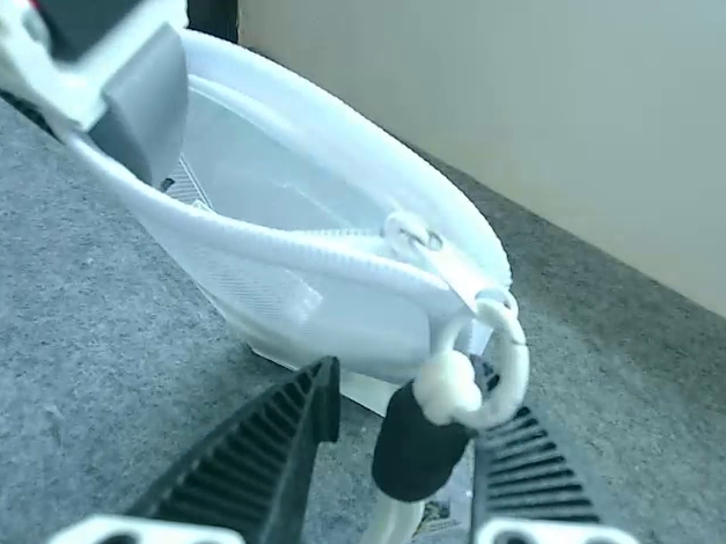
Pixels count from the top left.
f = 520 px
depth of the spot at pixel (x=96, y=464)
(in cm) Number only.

24.8

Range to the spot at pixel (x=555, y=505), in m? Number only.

0.080

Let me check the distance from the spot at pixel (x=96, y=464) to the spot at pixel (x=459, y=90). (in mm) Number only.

400

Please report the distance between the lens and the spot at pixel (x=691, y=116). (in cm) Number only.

35.0

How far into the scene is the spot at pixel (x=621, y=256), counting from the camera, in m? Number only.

0.423

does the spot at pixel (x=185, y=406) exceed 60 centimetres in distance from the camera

No

